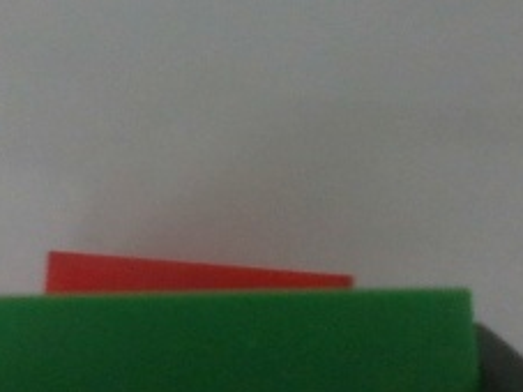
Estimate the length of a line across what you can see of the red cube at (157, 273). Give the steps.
True size ≈ 5.9 cm
Edges: (47, 273), (330, 273)
Size in pixels = 330 - 47 = 283 px
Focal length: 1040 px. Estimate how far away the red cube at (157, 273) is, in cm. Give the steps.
Distance from the camera = focal length · true size / size in pixels = 1040 · 5.9 / 283 = 21.7 cm
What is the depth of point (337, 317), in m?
0.104
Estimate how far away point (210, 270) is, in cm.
21.3
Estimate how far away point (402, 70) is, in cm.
23.3
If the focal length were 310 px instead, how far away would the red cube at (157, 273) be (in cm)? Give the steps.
Distance from the camera = focal length · true size / size in pixels = 310 · 5.9 / 283 = 6.5 cm
